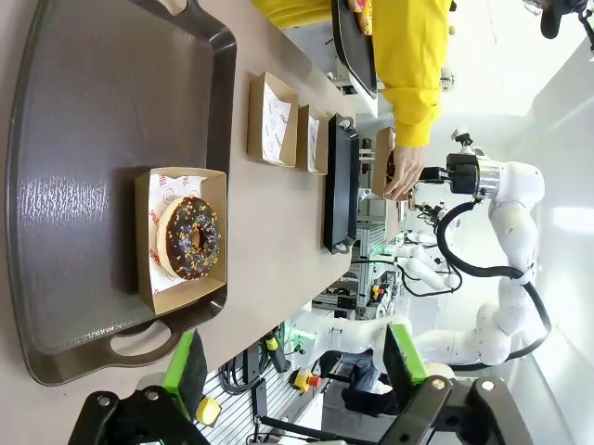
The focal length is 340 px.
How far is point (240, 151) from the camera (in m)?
0.50
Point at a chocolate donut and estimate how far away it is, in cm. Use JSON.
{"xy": [188, 235], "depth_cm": 34.9}
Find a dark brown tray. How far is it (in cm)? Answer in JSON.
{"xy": [124, 88], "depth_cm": 28.4}
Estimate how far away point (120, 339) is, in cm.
29.8
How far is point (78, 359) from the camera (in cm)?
23.9
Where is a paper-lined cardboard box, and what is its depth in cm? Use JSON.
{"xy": [261, 152], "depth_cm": 50.9}
